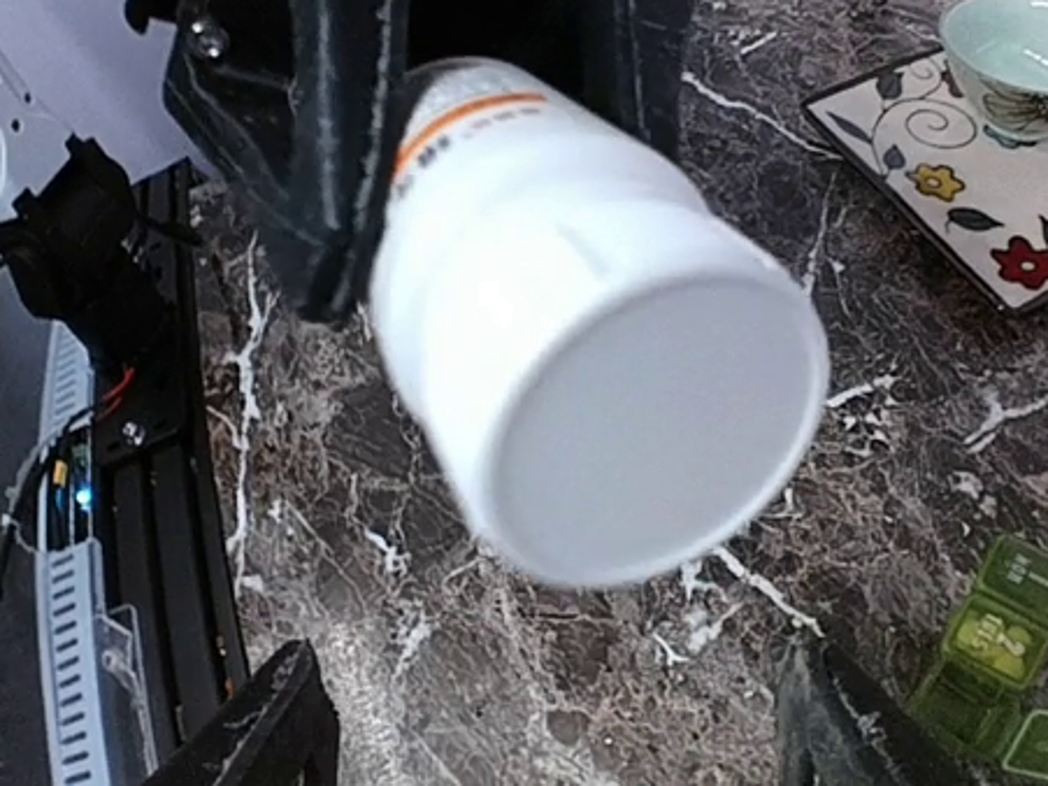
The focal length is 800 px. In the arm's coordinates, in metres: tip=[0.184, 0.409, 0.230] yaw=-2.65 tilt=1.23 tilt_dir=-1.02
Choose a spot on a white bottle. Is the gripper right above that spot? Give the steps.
White bottle: pixel (609, 368)
Where the gripper would land: (557, 683)
Offset right in the image ≈ 0.015 m
Offset up in the image ≈ 0.002 m
Image right, in the arm's axes = (cos(yaw), sin(yaw)) = (cos(-2.65), sin(-2.65)) = (-0.882, -0.472)
Image up, in the arm's axes = (-sin(yaw), cos(yaw)) = (0.472, -0.882)
Move = offset right × image right + offset up × image up = 0.015 × (-0.882, -0.472) + 0.002 × (0.472, -0.882) = (-0.012, -0.009) m
New position = tip + move = (0.184, 0.409) + (-0.012, -0.009) = (0.172, 0.400) m
Length of the move = √((-0.012)² + (-0.009)²) = 0.015 m
Lined up (within 0.02 m)? 0.015 < 0.02, so yes
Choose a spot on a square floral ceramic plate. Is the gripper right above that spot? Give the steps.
Square floral ceramic plate: pixel (1028, 217)
Where the gripper would land: (557, 683)
Offset right in the image ≈ 0.233 m
Offset up in the image ≈ 0.272 m
Image right, in the arm's axes = (cos(yaw), sin(yaw)) = (cos(-2.65), sin(-2.65)) = (-0.882, -0.472)
Image up, in the arm's axes = (-sin(yaw), cos(yaw)) = (0.472, -0.882)
Move = offset right × image right + offset up × image up = 0.233 × (-0.882, -0.472) + 0.272 × (0.472, -0.882) = (-0.077, -0.350) m
New position = tip + move = (0.184, 0.409) + (-0.077, -0.350) = (0.107, 0.059) m
Length of the move = √((-0.077)² + (-0.350)²) = 0.358 m
Lined up (within 0.02 m)? 0.358 ≥ 0.02, so no
